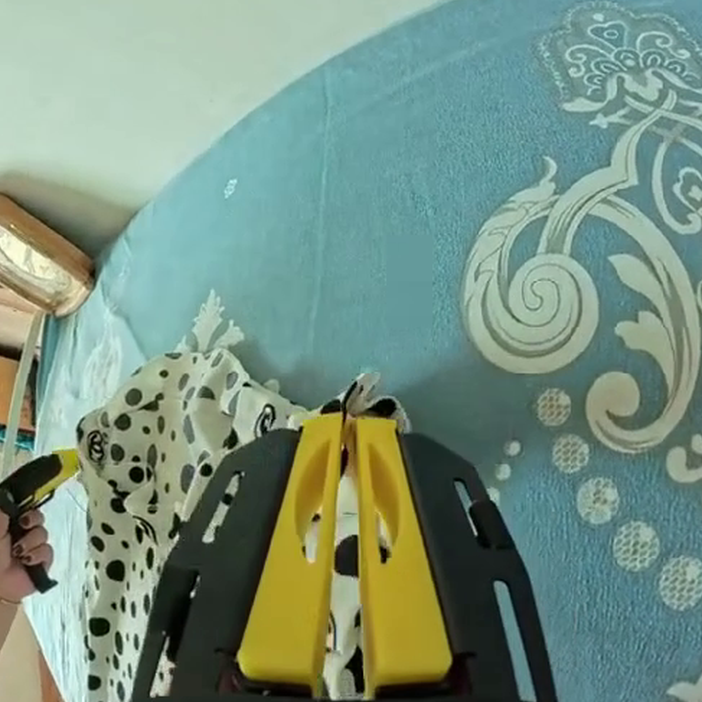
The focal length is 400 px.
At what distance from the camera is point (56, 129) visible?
0.512m

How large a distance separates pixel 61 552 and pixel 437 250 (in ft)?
2.736

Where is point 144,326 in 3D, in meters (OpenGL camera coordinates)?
(-0.274, 0.041, -0.501)

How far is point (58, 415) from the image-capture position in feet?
2.653

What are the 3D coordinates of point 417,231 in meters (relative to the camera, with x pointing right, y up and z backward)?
(0.040, 0.074, -0.242)

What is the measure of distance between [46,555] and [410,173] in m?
0.492

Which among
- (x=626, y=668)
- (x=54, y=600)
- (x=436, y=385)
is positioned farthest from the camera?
(x=54, y=600)

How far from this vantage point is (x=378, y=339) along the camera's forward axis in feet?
0.779

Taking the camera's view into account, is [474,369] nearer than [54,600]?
Yes

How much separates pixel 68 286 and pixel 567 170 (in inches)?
41.40

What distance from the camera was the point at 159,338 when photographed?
17.94 inches

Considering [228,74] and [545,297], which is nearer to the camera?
[545,297]

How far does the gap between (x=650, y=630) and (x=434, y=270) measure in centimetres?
20.3

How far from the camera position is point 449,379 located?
0.199 meters

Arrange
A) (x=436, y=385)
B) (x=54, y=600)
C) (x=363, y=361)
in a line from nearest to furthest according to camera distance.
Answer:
(x=436, y=385) < (x=363, y=361) < (x=54, y=600)

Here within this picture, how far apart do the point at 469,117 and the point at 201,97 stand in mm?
415

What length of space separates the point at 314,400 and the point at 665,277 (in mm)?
205

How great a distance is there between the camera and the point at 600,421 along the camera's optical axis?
0.146 m

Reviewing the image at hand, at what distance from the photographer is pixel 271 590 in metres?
0.063

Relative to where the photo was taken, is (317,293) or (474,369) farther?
(317,293)

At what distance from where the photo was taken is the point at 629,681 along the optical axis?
97 millimetres

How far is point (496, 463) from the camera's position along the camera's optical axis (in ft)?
0.554

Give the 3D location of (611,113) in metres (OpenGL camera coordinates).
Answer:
(0.142, 0.139, -0.180)
